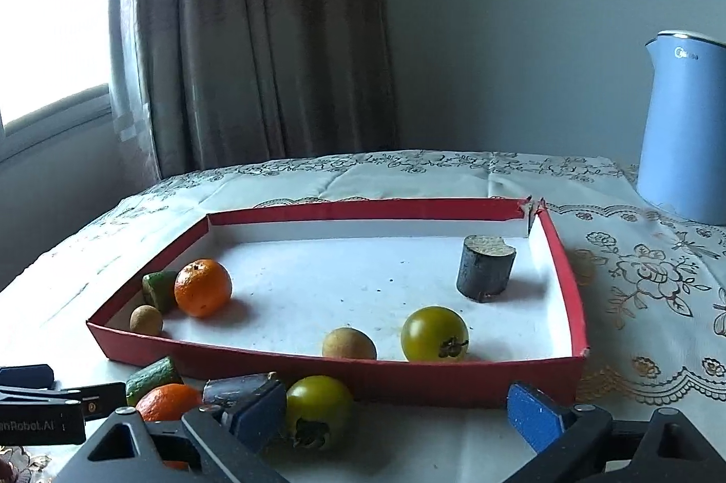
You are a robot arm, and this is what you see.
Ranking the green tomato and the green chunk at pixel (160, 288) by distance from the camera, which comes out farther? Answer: The green chunk.
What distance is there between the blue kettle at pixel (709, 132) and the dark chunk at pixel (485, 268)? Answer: 346 millimetres.
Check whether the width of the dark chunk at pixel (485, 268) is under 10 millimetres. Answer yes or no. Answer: No.
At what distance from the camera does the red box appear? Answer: 166 millimetres.
